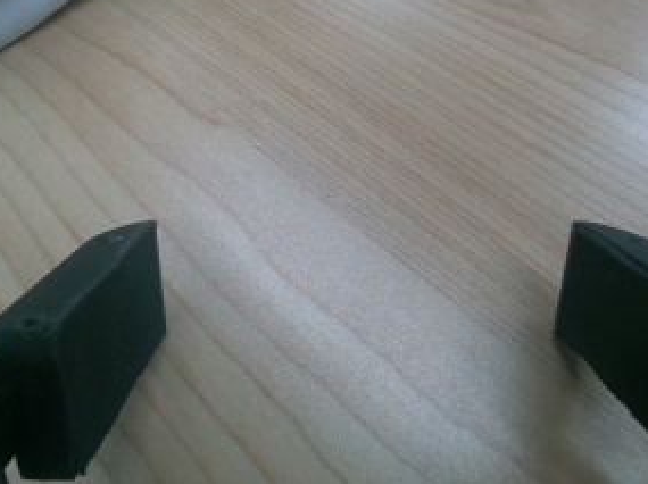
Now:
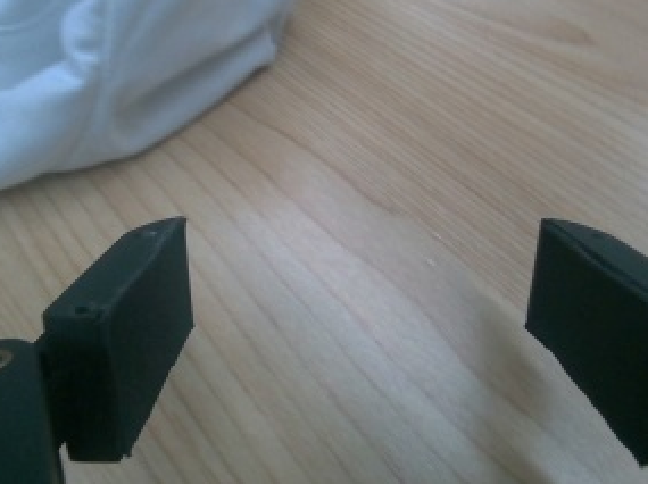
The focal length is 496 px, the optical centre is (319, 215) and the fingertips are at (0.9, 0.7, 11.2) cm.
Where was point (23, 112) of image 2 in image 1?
out of view
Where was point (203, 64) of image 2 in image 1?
out of view
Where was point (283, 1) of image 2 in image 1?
out of view
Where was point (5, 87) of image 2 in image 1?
out of view
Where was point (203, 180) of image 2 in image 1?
[19, 101]
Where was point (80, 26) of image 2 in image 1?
out of view
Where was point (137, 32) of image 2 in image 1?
out of view
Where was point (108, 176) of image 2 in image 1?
out of view
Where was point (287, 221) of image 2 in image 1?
[103, 137]
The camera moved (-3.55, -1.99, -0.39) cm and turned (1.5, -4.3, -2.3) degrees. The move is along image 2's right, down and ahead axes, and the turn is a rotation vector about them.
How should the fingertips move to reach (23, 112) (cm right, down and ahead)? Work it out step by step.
In image 1: out of view, so can't triangulate
Depth ≈ 12.4 cm
Right of the camera = (x − centre x) × depth ÷ focal length = (23 − 319) × 12.4 ÷ 496 = -7.4 cm
Down from the camera = (y − centre y) × depth ÷ focal length = (112 − 215) × 12.4 ÷ 496 = -2.6 cm
Offset = (right, down, depth) − fingertips = (-7.4, -2.6, 12.4) − (0.9, 0.7, 11.2) = (-8.3, -3.3, 1.2) cm
Is that point where the fingertips would close? no
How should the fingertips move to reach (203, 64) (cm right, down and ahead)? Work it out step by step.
In image 1: out of view, so can't triangulate
Depth ≈ 14.6 cm
Right of the camera = (x − centre x) × depth ÷ focal length = (203 − 319) × 14.6 ÷ 496 = -3.4 cm
Down from the camera = (y − centre y) × depth ÷ focal length = (64 − 215) × 14.6 ÷ 496 = -4.4 cm
Offset = (right, down, depth) − fingertips = (-3.4, -4.4, 14.6) − (0.9, 0.7, 11.2) = (-4.3, -5.1, 3.4) cm
Is that point where the fingertips would close? no
